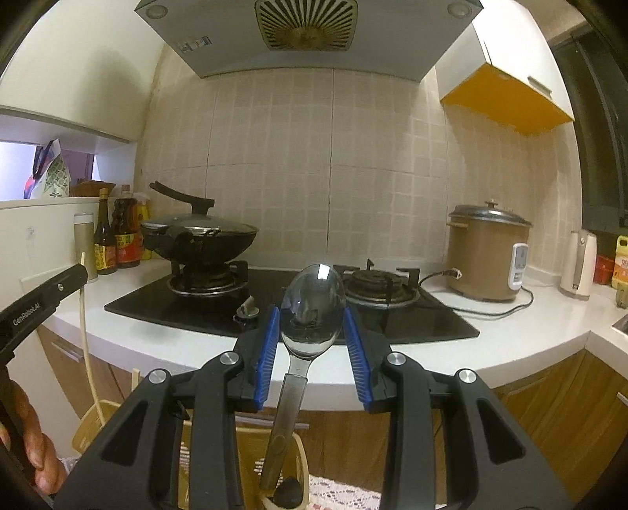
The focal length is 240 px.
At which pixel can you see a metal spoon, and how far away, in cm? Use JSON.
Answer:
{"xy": [310, 314], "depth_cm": 12.3}

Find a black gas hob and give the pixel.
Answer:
(275,306)

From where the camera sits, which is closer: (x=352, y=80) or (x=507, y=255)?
(x=507, y=255)

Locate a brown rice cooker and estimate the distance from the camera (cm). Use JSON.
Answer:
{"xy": [487, 255], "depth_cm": 49.8}

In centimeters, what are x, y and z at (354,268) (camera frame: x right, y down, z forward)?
(10.0, 3.1, 58.9)

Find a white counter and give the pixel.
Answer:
[530,314]

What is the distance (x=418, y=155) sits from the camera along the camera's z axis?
30.09 inches

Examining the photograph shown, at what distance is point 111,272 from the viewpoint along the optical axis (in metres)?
0.576

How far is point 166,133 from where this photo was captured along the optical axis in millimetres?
755

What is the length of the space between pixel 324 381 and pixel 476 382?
22.4 centimetres

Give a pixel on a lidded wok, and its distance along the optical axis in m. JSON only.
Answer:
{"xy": [196, 235], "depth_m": 0.411}

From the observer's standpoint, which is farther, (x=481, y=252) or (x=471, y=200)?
(x=471, y=200)

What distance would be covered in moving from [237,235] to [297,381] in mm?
419

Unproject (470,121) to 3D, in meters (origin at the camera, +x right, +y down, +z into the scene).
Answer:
(0.648, -0.551, 0.725)

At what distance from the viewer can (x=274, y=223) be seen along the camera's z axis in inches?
32.20

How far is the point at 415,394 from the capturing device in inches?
2.37

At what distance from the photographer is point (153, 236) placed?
16.87 inches

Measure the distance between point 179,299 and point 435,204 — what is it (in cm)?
85.7

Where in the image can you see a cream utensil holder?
[302,463]

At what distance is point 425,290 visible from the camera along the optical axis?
603 mm

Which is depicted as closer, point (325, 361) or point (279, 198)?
point (325, 361)

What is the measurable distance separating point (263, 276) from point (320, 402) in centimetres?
45.7

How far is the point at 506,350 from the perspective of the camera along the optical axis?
27.8cm
